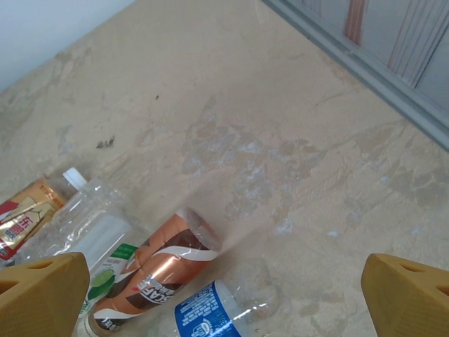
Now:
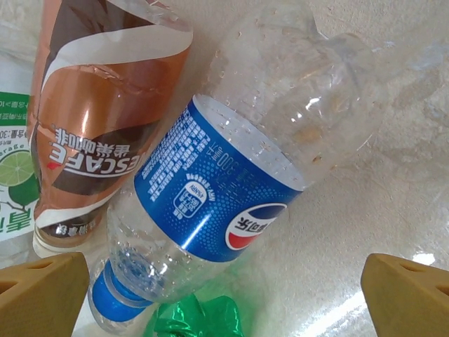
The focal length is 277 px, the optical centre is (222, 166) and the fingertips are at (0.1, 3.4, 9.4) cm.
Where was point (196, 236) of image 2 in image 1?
out of view
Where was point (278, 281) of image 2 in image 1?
out of view
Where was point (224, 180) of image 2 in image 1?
[218, 326]
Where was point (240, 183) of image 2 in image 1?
[224, 330]
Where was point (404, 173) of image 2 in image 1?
out of view
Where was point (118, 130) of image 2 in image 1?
[173, 283]
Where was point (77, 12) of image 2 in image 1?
[184, 238]
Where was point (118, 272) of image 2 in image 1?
out of view
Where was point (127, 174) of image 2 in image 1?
[163, 303]
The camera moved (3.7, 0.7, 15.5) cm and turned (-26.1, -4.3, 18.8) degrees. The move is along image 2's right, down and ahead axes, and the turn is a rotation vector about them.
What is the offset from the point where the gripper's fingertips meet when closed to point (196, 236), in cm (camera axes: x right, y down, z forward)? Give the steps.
Match in image 1: out of view, so can't triangulate
Estimated depth ≈ 9.8 cm
Right of the camera = (x - centre x) × depth / focal length = (196 - 222) × 9.8 / 277 = -0.9 cm
Down from the camera = (y - centre y) × depth / focal length = (236 - 166) × 9.8 / 277 = 2.5 cm
From the fingertips = (right, down, depth) - fingertips = (-0.9, 2.5, 9.8) - (0.1, 3.4, 9.4) = (-1.0, -0.9, 0.4) cm
Would the fingertips close on that exact spot? maybe
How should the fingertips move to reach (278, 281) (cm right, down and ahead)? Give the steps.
Match in image 1: out of view, so can't triangulate
Estimated depth ≈ 14.7 cm
Right of the camera = (x - centre x) × depth / focal length = (278 - 222) × 14.7 / 277 = 3.0 cm
Down from the camera = (y - centre y) × depth / focal length = (281 - 166) × 14.7 / 277 = 6.1 cm
From the fingertips = (right, down, depth) - fingertips = (3.0, 6.1, 14.7) - (0.1, 3.4, 9.4) = (2.9, 2.7, 5.3) cm
Would the fingertips close on that exact spot? no
